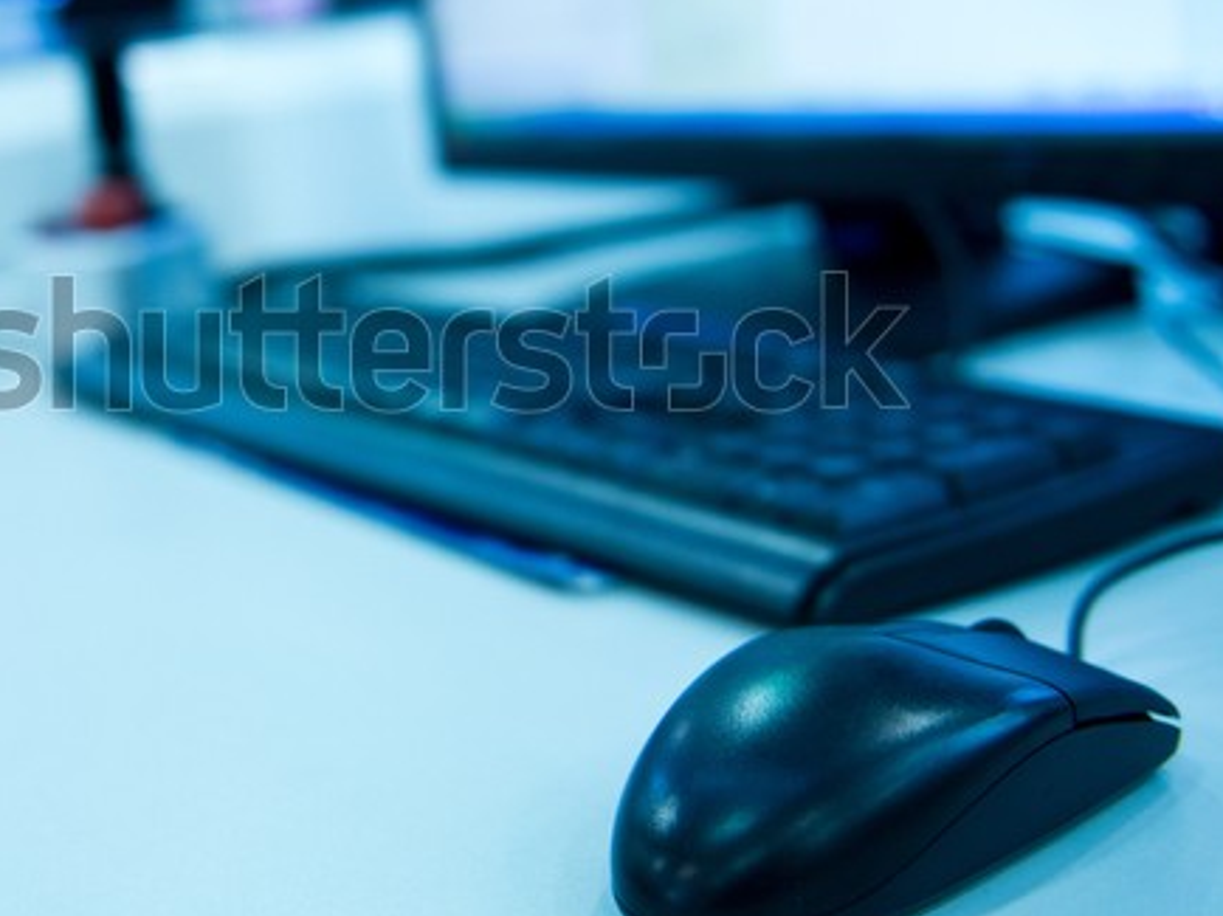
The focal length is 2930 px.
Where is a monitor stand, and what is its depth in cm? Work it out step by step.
Location: (905, 277)
Endpoints: (618, 288), (1131, 277)
Size in the image = √((1131 − 618)² + (288 − 277)²) = 513 px
Physical size ≈ 18.5 cm
Distance = focal length × physical size / size in the image = 2930 × 18.5 / 513 = 105.7 cm
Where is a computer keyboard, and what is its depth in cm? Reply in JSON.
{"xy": [734, 472], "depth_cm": 80.2}
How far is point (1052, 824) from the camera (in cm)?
67.1
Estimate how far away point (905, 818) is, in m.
0.65
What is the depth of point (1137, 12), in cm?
88.6
